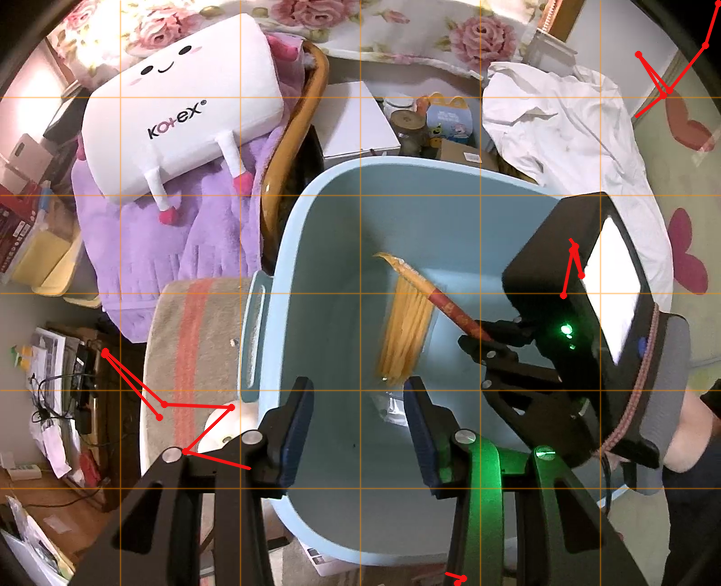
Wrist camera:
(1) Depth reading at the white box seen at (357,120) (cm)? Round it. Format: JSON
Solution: {"answer_cm": 48}
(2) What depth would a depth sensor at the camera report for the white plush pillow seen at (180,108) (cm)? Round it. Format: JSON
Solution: {"answer_cm": 29}
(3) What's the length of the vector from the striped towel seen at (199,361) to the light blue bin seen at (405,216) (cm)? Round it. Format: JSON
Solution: {"answer_cm": 26}
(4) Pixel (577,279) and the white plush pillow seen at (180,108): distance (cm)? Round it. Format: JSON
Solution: {"answer_cm": 52}
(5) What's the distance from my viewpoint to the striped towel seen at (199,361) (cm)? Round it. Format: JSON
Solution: {"answer_cm": 28}
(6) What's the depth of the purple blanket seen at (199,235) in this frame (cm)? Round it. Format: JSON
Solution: {"answer_cm": 43}
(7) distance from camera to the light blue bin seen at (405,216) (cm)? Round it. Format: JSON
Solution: {"answer_cm": 22}
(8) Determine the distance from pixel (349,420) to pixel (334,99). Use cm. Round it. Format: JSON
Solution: {"answer_cm": 62}
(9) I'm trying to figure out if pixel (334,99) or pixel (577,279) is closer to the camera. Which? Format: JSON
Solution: {"answer": "pixel (577,279)"}
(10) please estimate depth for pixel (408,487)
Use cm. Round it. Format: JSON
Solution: {"answer_cm": 19}
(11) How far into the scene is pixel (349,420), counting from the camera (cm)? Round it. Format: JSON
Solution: {"answer_cm": 26}
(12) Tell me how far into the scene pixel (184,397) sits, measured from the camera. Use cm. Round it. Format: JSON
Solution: {"answer_cm": 26}
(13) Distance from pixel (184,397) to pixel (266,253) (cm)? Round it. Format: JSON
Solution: {"answer_cm": 26}
